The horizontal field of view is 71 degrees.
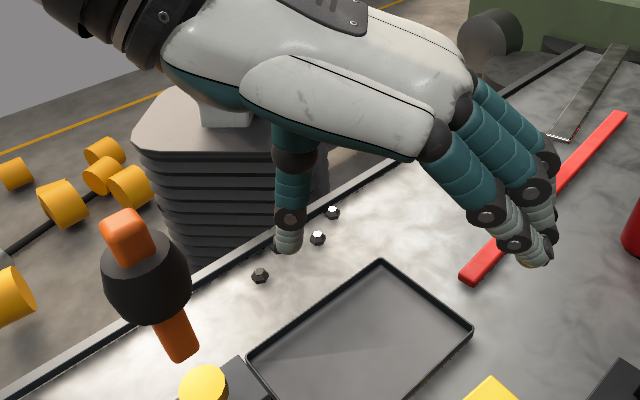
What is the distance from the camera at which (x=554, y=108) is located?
1.045 meters

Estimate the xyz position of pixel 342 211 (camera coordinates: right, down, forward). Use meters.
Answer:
(0.041, 0.021, 0.831)

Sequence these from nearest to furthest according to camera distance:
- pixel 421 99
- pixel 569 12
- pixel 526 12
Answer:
pixel 421 99, pixel 569 12, pixel 526 12

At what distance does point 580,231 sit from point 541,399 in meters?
0.322

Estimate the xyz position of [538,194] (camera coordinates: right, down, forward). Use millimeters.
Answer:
(82, -2, 171)

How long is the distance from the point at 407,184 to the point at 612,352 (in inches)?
16.67

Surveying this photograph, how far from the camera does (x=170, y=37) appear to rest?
0.139 m

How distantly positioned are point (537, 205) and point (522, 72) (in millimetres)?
2719

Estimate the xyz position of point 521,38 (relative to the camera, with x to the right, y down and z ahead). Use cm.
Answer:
(123.4, -98.9, 277.5)

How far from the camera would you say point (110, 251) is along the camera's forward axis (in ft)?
0.998

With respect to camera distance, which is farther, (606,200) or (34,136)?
(34,136)

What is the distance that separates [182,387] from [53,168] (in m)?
2.542

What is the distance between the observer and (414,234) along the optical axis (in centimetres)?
77.4

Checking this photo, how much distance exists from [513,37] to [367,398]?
272.1cm

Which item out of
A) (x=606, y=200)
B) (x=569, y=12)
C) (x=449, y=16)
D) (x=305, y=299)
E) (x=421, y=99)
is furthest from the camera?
(x=449, y=16)

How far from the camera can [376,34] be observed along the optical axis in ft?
0.496

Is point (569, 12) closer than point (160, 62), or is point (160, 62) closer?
point (160, 62)

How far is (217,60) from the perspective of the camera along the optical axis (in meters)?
0.138

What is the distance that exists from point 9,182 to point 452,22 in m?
3.337

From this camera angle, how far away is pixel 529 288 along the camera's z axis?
67.3 cm

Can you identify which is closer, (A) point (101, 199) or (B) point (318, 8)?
(B) point (318, 8)

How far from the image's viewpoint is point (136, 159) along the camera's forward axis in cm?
254.5

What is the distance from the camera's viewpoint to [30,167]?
256.3 centimetres
